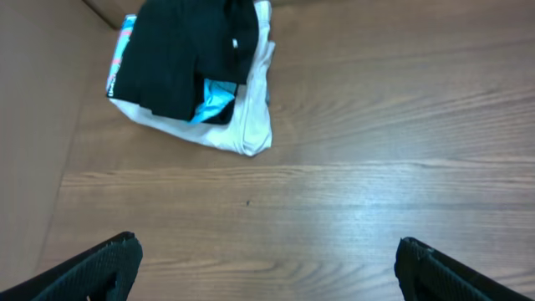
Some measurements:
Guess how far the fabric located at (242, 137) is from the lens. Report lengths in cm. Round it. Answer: 48cm.
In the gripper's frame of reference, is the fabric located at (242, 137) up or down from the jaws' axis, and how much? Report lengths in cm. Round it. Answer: Down by 12cm.
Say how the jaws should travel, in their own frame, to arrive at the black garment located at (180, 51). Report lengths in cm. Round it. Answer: Left by 12cm, up by 3cm, forward by 33cm.
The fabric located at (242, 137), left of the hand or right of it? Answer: Left.
